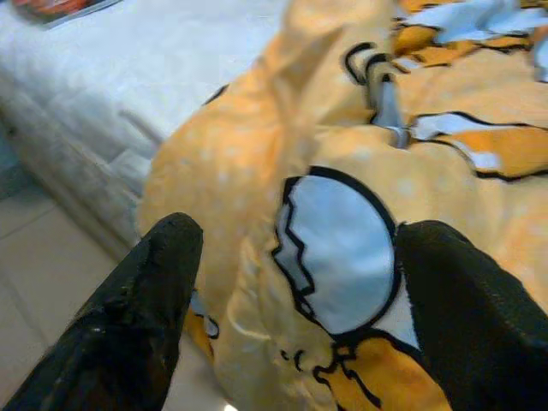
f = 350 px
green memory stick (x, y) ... Not found.
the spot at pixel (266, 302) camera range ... 10.2 inches.
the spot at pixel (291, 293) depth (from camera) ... 9.4 inches.
